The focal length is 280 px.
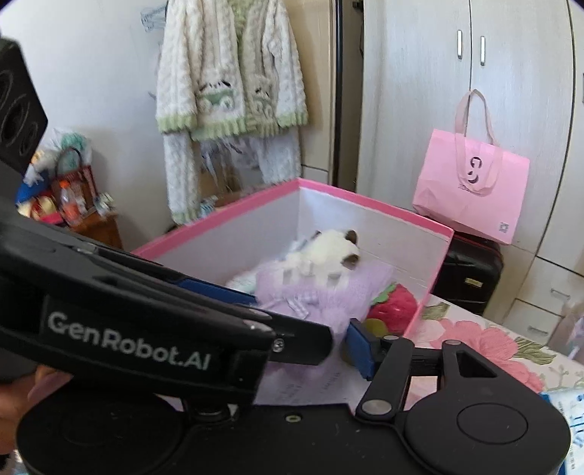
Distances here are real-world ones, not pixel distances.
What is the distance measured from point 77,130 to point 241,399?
1436 millimetres

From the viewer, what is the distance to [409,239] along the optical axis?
290 mm

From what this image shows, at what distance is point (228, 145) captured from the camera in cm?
135.8

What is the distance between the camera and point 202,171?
1378 mm

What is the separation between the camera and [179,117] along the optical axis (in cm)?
74.3

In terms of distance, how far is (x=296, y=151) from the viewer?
1170 millimetres

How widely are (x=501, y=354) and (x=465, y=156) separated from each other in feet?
2.010

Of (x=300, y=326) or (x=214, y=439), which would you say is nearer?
(x=214, y=439)

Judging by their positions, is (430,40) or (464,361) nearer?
(464,361)

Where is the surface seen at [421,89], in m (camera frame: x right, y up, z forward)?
(0.393, 0.466, 0.722)

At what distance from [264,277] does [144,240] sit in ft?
4.941

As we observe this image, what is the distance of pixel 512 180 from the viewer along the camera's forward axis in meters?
0.582

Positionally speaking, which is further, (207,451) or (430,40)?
(430,40)

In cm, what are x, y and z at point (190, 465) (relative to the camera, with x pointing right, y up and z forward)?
(-1.9, -4.1, 3.6)

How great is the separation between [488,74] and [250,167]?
1137 mm

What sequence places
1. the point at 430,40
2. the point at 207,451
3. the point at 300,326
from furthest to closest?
the point at 430,40
the point at 300,326
the point at 207,451

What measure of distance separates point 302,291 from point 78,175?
1.249m

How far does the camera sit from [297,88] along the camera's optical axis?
941mm

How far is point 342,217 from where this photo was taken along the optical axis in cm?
33.9

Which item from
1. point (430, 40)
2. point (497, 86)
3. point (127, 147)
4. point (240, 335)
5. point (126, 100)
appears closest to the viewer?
point (240, 335)

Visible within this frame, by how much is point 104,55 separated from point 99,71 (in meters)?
0.084

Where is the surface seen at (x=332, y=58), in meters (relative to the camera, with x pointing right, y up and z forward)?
(0.155, 0.698, 0.929)

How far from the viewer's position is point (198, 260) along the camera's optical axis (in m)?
0.268
